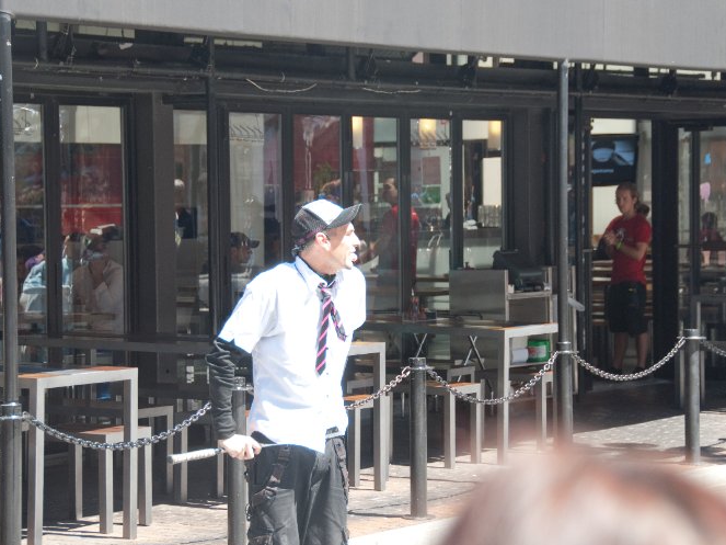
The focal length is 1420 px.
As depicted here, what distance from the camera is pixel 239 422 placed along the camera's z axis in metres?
7.94

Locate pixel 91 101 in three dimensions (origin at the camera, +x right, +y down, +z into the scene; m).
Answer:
(-2.10, -1.32, 10.95)

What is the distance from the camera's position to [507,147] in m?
13.9

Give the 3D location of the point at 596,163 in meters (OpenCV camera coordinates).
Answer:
(2.61, -1.21, 15.85)

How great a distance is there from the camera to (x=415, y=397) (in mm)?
8690

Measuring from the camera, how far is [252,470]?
620 cm

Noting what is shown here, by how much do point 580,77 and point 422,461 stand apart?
5.84m

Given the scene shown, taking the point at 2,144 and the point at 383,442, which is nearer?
the point at 2,144

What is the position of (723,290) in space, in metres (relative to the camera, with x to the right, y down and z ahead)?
(3.91, 0.19, 15.34)

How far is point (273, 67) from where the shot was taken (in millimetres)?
10777

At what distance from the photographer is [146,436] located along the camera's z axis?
8.90 metres

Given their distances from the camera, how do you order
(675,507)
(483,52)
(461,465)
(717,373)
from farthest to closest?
(717,373) > (461,465) > (483,52) > (675,507)

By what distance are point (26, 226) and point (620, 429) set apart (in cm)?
548

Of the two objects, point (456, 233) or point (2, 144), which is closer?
point (2, 144)

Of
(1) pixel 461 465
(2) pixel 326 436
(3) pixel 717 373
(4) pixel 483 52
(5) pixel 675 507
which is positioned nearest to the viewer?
(5) pixel 675 507

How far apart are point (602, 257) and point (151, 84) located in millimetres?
6969

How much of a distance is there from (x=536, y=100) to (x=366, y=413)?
134 inches

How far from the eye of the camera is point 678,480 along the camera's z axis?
1.29m

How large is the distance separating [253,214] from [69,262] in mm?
1790

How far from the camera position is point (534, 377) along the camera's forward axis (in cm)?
1052

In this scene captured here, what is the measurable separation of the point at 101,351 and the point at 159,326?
1.63 ft

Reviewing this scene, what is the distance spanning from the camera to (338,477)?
6.29m

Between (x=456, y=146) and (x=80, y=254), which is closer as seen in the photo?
(x=80, y=254)
